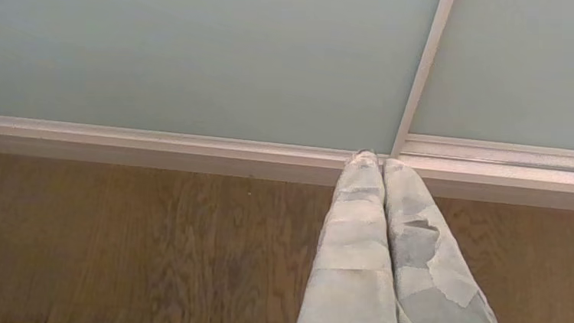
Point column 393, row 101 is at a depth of 63.2 centimetres.
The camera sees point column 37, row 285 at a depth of 72.8 centimetres.
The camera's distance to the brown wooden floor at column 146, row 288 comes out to 72.4 centimetres.
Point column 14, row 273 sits 73.8 centimetres from the camera.
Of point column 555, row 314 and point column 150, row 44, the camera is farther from point column 555, row 314.
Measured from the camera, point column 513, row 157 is 73.8 centimetres away.
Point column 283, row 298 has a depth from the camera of 71.2 centimetres.
